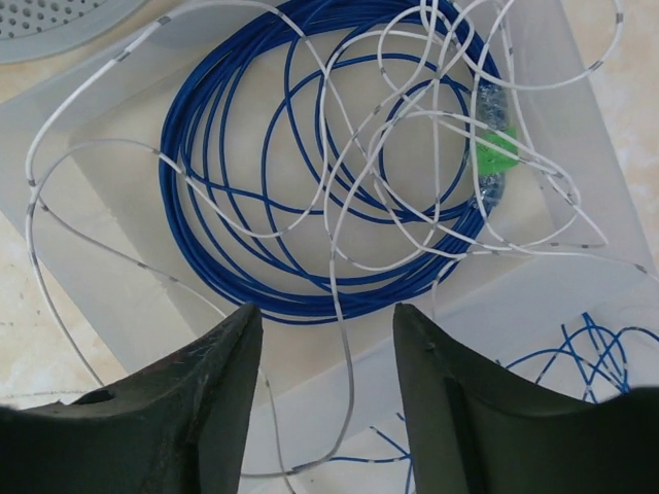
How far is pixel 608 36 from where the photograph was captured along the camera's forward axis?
184 mm

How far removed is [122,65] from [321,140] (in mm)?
82

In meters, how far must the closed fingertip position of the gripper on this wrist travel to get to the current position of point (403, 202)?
0.061

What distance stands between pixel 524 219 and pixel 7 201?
0.716 ft

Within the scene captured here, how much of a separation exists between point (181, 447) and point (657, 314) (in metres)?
0.238

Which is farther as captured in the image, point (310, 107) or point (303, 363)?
point (303, 363)

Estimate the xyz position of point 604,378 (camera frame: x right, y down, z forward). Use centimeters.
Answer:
(13.7, 6.5, 21.6)

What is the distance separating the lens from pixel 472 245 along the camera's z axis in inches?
7.71

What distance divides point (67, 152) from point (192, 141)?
0.051 m

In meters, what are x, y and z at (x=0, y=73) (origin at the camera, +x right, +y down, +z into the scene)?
(-0.126, -0.066, 0.172)

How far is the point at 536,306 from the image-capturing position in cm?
20.4

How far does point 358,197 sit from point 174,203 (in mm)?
75

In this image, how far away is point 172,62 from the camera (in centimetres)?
17.4

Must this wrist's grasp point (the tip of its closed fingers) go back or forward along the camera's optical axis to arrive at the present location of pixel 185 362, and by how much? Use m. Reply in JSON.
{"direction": "back", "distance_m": 0.055}

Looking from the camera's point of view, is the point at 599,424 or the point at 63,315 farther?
the point at 63,315

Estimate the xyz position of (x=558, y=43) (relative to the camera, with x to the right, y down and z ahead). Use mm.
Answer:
(96, -85, 183)

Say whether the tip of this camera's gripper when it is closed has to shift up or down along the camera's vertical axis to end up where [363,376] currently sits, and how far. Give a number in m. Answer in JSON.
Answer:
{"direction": "down", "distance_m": 0.038}

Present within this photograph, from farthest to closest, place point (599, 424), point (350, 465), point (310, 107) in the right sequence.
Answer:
point (350, 465)
point (310, 107)
point (599, 424)

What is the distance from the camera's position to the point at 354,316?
0.640ft

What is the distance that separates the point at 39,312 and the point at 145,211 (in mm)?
66

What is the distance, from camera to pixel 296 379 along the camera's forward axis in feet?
0.680

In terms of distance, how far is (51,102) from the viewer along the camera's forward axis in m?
0.174

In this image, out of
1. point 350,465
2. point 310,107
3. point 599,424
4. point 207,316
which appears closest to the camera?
point 599,424

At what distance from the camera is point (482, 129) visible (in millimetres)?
176

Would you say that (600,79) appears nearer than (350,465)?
Yes

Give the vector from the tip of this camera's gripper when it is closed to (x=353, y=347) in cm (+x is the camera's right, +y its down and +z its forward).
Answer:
(1.1, 2.5, 5.5)

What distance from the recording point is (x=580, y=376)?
0.214 metres
